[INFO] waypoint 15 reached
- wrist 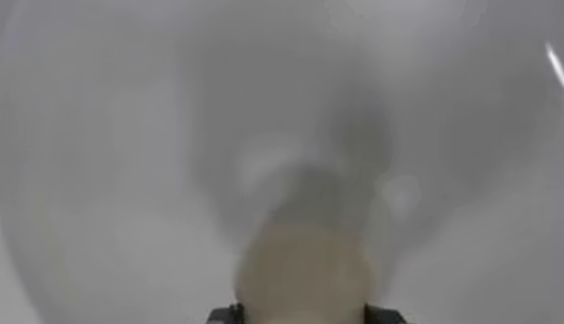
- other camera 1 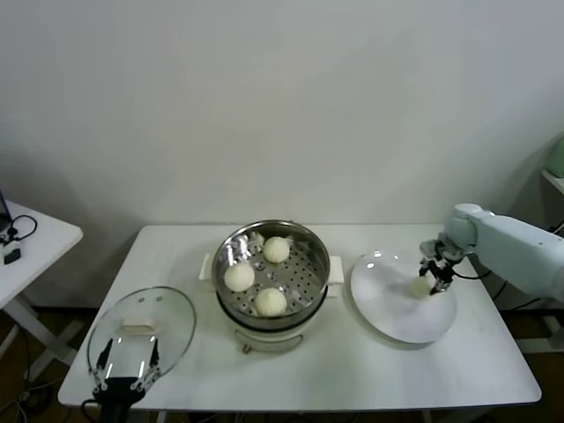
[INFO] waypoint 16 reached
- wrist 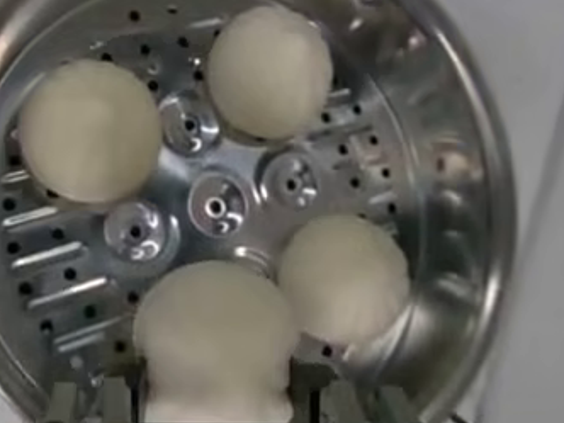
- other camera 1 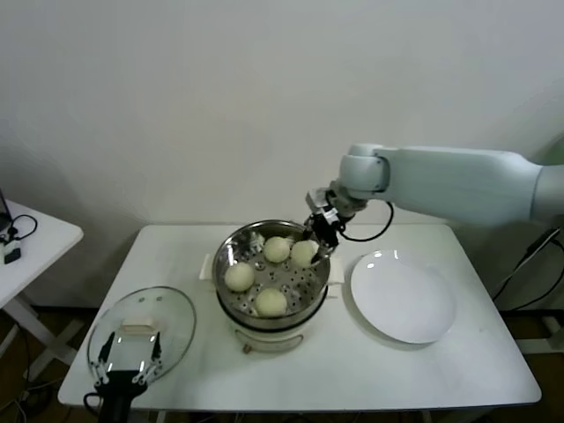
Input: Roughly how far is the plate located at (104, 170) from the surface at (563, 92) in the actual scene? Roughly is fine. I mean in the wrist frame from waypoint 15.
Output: 25cm
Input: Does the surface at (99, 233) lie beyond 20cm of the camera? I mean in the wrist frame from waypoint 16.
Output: yes
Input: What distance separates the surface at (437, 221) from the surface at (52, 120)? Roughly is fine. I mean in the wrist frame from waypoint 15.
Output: 21cm
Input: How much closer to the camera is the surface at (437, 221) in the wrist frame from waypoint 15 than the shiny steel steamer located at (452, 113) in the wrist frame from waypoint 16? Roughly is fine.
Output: 8cm
